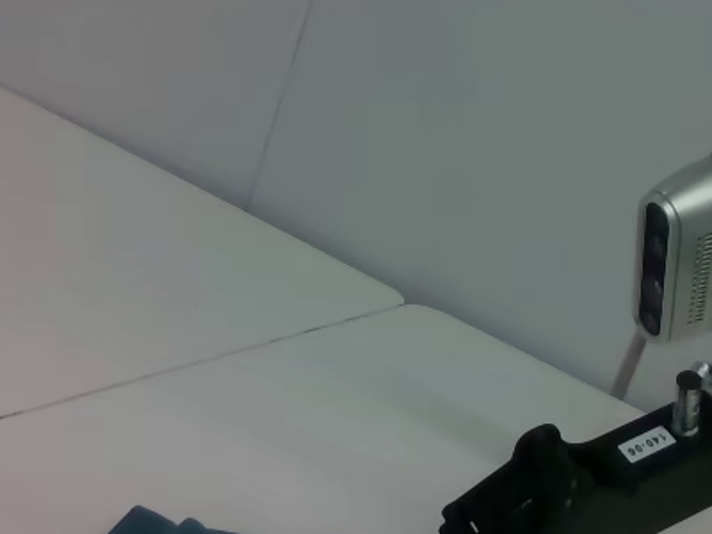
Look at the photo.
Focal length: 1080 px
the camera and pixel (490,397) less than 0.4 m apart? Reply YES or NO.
NO

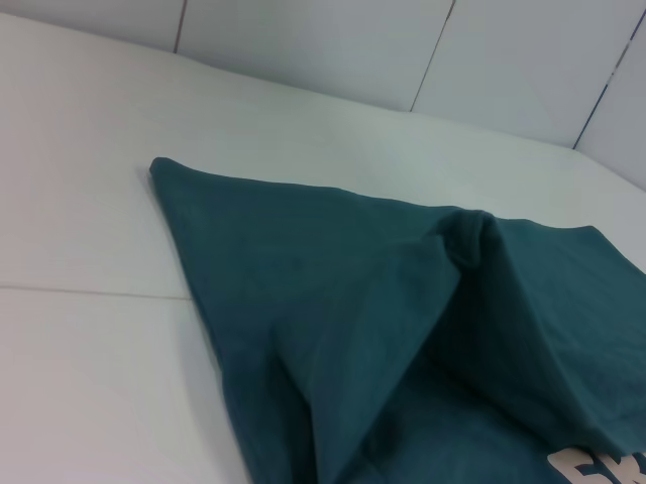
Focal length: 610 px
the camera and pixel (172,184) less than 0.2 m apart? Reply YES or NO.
NO

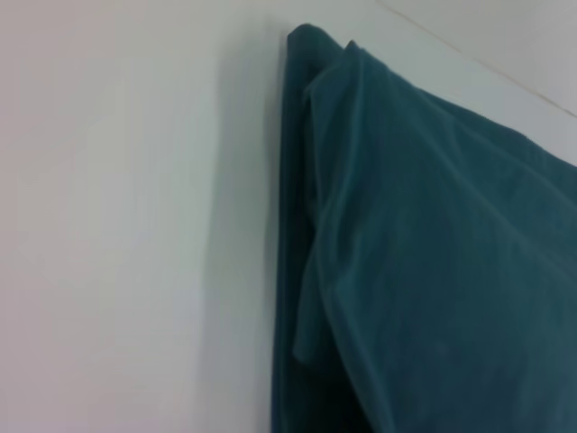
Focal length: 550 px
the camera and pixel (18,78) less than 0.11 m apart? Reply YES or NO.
NO

